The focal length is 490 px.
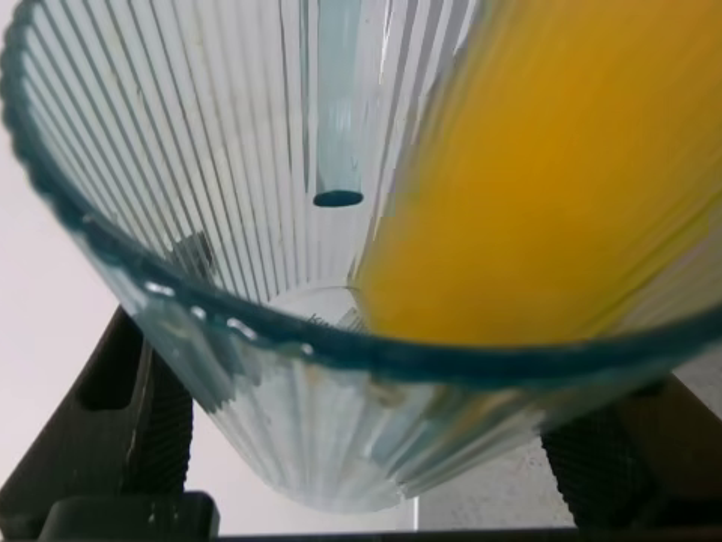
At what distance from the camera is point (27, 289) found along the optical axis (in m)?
0.380

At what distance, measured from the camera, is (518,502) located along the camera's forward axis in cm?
34.4

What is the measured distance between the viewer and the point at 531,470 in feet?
1.074

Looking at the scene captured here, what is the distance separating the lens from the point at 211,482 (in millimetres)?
414

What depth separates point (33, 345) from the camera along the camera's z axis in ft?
1.275

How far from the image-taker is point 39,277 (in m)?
0.380

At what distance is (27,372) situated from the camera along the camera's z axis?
0.392 m
